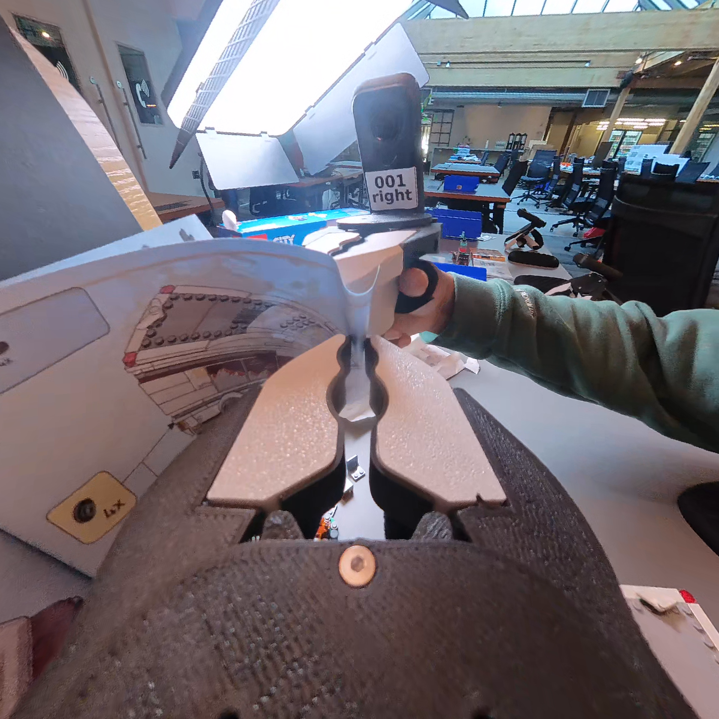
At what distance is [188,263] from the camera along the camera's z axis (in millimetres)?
113

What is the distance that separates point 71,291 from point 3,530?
7.0cm

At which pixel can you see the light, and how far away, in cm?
(291,78), 38.9 cm

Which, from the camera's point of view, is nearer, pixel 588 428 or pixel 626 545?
pixel 626 545

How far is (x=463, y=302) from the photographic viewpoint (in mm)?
286

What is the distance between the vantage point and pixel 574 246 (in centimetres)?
409.3

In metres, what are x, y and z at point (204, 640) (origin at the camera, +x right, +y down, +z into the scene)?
(-0.022, 0.039, 0.042)

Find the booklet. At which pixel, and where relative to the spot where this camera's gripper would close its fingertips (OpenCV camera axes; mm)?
(117, 350), offset (-84, 6, -39)

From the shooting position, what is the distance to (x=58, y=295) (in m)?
0.092

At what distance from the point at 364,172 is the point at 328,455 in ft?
0.751

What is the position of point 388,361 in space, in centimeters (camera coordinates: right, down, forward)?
(1.0, 0.1, 10.8)

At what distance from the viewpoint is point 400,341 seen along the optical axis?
260mm

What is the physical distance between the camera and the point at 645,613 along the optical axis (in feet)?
0.652

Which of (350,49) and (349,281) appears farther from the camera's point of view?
(350,49)

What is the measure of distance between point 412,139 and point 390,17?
31.2 centimetres

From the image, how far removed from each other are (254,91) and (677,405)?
602 mm

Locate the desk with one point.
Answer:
[564, 447]

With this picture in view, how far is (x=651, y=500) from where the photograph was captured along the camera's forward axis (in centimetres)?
35.0

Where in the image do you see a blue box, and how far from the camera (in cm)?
(288, 227), 44.9 cm

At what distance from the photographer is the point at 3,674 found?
3.04 inches

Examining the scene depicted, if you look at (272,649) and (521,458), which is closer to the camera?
(272,649)
